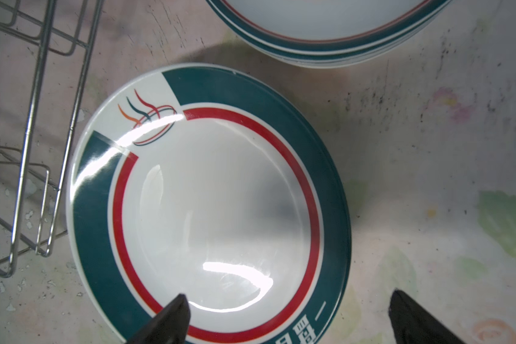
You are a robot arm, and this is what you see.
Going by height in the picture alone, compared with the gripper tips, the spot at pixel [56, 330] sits lower.
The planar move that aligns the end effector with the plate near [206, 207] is 6 centimeters left and 0 centimeters up.
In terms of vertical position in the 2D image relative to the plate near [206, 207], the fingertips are further down.
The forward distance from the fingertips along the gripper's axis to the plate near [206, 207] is 8 centimeters.
